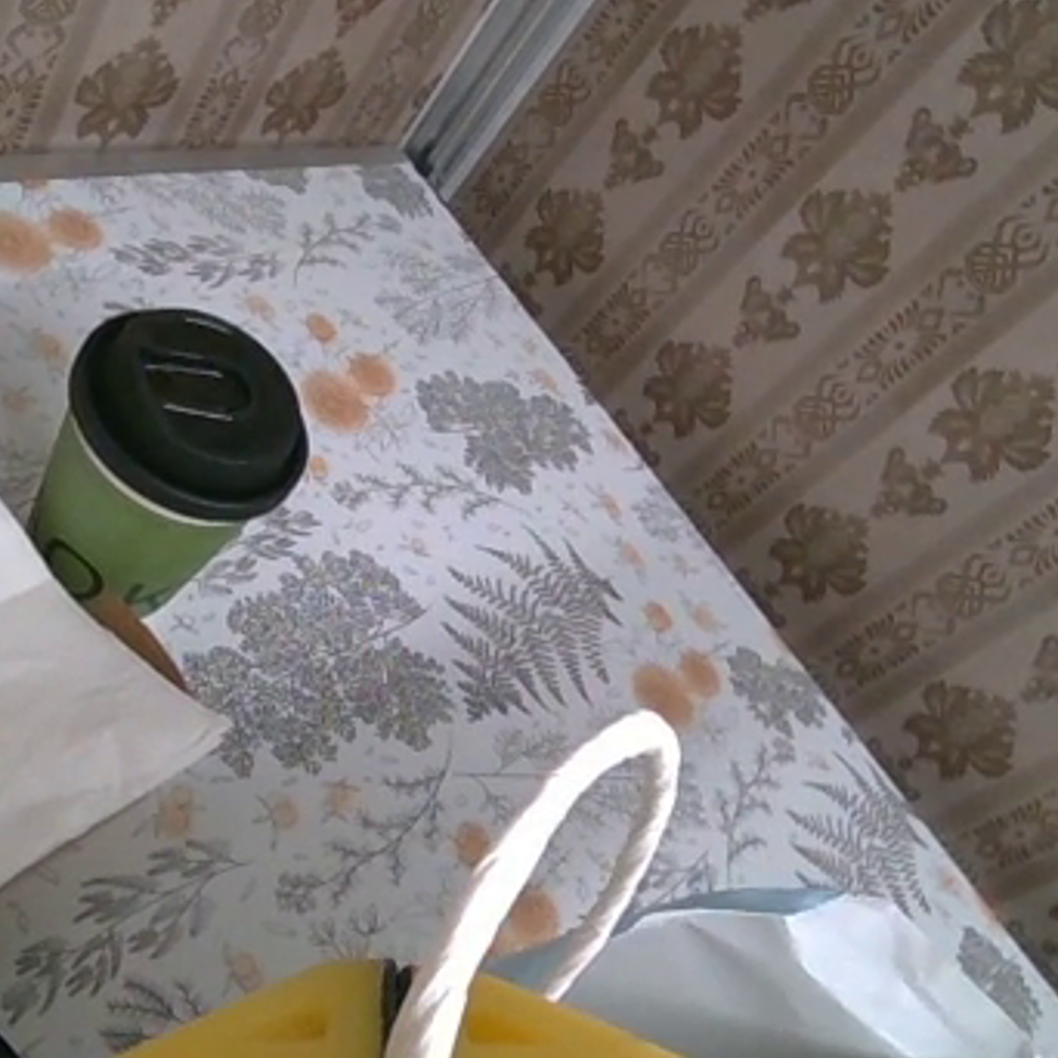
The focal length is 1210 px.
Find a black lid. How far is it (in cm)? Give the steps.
Location: (187, 409)
Opposite edges: (77, 356), (302, 468)
Apparent span = sqrt((302 - 77)^2 + (468 - 356)^2) = 251 px
Physical span: about 8.7 cm
Distance from the camera = focal length * physical span / apparent span = 1210 * 8.7 / 251 = 41.9 cm
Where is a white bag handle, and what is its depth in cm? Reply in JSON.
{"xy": [419, 1047], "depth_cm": 7.4}
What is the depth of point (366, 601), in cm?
57.9
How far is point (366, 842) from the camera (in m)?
0.502
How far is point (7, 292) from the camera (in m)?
0.570
